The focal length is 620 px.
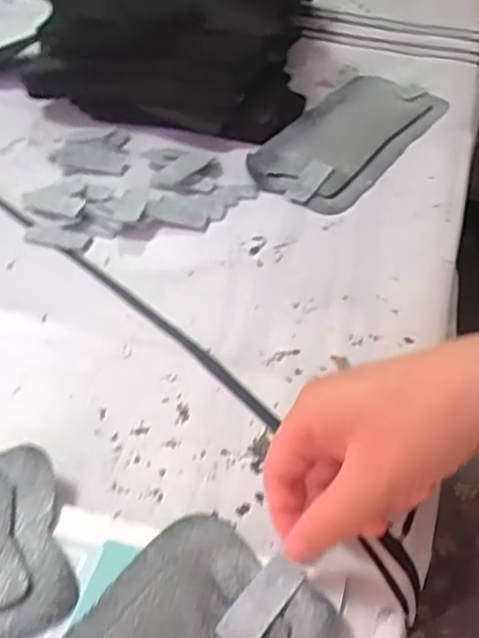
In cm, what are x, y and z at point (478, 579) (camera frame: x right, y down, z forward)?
(19.6, 21.4, 47.0)

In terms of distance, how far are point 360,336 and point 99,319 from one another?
0.567ft

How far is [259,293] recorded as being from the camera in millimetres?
431

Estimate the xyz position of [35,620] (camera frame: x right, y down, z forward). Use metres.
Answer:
(-0.091, 0.135, 0.269)

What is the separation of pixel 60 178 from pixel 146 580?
358mm

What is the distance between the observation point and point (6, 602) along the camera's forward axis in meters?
0.28

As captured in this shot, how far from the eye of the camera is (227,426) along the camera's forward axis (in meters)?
0.35

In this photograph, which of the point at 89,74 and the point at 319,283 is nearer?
the point at 319,283

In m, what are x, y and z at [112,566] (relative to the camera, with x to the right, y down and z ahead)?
(-0.060, 0.117, 0.286)

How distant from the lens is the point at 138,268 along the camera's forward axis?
1.498 ft

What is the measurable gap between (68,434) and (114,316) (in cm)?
9.8

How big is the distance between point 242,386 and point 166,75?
12.35 inches

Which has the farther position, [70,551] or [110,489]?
[110,489]

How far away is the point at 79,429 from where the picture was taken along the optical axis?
355 millimetres

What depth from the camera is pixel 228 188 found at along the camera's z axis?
20.44 inches

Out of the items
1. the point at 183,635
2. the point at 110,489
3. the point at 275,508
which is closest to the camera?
the point at 183,635

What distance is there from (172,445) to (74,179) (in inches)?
10.84

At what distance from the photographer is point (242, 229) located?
483 millimetres

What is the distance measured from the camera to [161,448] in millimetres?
344

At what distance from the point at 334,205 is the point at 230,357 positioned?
0.18m

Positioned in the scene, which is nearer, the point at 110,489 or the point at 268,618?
the point at 268,618

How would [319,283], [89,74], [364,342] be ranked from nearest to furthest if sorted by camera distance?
[364,342] < [319,283] < [89,74]

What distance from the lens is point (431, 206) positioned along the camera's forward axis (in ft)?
1.66
